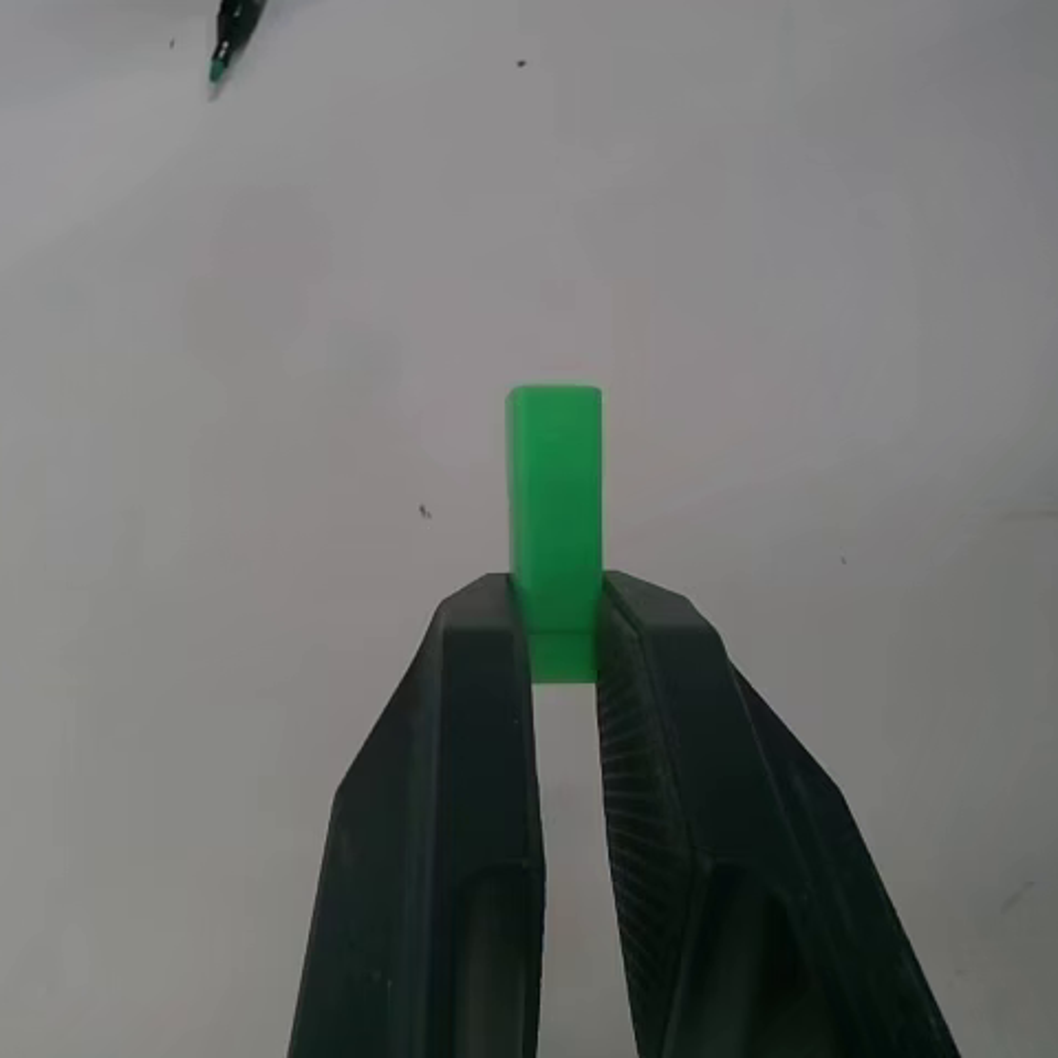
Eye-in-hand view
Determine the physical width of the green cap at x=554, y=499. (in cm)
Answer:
Somewhere near 1.0 cm.
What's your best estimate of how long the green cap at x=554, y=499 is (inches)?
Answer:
My estimate is 1.3 in.
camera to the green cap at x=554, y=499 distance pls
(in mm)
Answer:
Maybe 94 mm.
